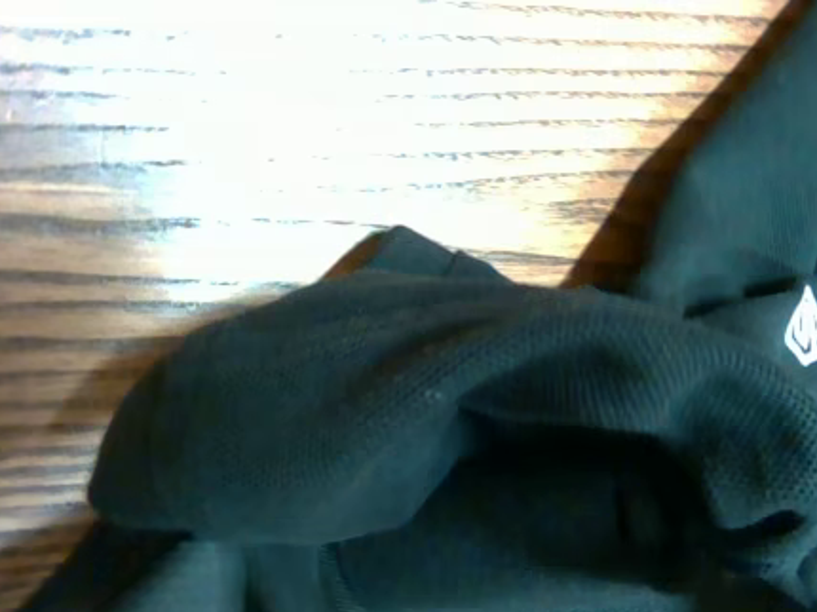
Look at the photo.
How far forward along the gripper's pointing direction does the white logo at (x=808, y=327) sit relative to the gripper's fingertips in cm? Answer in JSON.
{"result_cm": 9.1}
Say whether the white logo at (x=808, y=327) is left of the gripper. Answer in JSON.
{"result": false}
